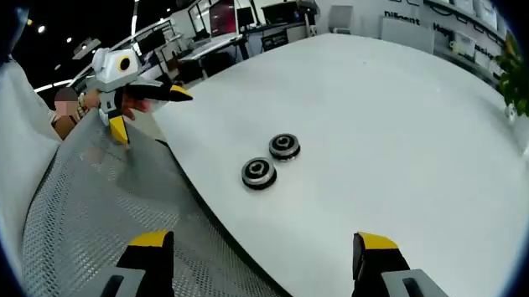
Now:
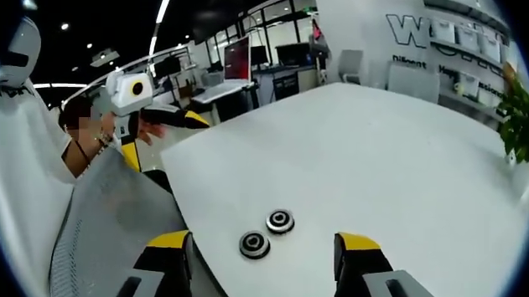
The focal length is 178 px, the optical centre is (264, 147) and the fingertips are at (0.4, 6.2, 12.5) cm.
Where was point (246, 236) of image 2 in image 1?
[248, 164]
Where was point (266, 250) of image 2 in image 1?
[271, 177]
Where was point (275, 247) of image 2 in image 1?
[281, 174]
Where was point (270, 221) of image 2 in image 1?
[273, 145]
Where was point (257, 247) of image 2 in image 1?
[262, 173]
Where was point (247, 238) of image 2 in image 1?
[250, 166]
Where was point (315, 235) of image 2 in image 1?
[323, 165]
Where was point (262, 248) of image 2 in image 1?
[267, 174]
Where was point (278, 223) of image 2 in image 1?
[282, 147]
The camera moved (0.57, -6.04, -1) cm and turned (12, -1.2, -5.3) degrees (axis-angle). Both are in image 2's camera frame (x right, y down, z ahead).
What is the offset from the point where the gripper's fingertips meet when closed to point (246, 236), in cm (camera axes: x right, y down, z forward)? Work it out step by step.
Same point in image 1: (248, 164)
Lens distortion: too large to triangulate
Estimated depth ≈ 23.7 cm
Right of the camera ≈ -2.7 cm
Down from the camera ≈ 13.1 cm
Offset = (right, down, depth) - fingertips = (-2.7, 13.1, 23.7) - (0.4, 6.2, 12.5) = (-3.1, 6.9, 11.2) cm
Would the fingertips close on that exact spot? no
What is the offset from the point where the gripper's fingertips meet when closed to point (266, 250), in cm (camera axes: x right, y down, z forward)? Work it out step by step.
Same point in image 1: (271, 177)
Lens distortion: too large to triangulate
Estimated depth ≈ 21.8 cm
Right of the camera ≈ 0.3 cm
Down from the camera ≈ 14.5 cm
Offset = (right, down, depth) - fingertips = (0.3, 14.5, 21.8) - (0.4, 6.2, 12.5) = (-0.1, 8.3, 9.3) cm
Would the fingertips close on that exact spot? no
